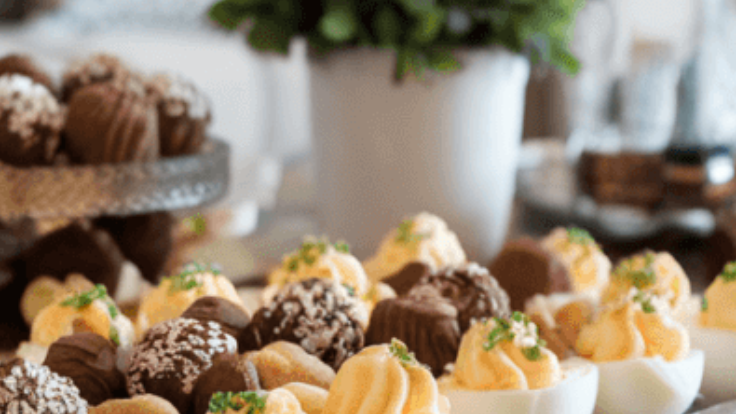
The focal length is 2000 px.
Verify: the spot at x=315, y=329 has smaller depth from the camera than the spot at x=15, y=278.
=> Yes
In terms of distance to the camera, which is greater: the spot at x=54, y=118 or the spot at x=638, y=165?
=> spot at x=638, y=165
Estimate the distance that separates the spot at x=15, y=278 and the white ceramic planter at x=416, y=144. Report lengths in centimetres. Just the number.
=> 22.2
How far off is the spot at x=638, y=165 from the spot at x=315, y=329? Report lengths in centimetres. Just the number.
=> 41.8
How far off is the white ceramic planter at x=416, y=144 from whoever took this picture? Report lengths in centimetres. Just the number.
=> 96.8
